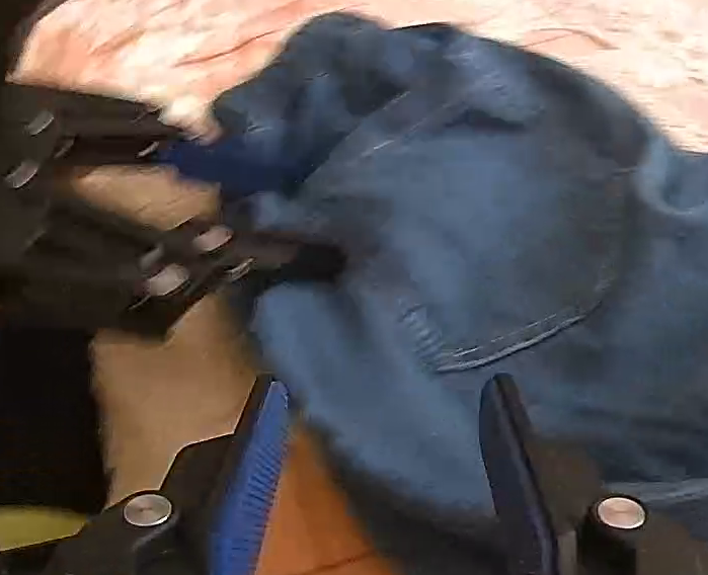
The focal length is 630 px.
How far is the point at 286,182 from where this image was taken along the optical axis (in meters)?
0.245

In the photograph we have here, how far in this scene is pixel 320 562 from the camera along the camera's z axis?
159 millimetres

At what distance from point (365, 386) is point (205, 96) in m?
0.232

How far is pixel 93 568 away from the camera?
68 mm

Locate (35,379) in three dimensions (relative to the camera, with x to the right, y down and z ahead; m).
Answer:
(-0.136, 0.041, 0.241)

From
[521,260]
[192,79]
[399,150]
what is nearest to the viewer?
[521,260]

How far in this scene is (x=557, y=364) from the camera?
0.174 metres

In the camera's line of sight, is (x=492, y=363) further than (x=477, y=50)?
No

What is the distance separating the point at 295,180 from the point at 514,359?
11.5 cm

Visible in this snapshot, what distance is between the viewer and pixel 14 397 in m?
0.235

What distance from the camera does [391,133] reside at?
0.231 m

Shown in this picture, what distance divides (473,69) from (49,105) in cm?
16.7

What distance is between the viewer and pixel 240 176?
240mm

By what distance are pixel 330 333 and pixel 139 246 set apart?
6.2 cm

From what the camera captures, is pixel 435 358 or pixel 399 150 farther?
pixel 399 150

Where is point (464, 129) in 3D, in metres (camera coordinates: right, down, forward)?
(0.044, -0.063, 0.239)

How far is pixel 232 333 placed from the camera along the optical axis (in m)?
0.220

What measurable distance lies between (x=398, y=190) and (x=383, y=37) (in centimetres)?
7.8

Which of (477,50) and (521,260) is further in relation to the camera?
(477,50)

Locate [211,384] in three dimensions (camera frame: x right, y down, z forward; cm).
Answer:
(-4.9, 3.3, 21.0)

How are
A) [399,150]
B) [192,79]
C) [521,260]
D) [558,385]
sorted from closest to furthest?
[558,385]
[521,260]
[399,150]
[192,79]

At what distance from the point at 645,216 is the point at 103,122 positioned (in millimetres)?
191

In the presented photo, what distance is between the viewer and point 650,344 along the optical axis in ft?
0.544
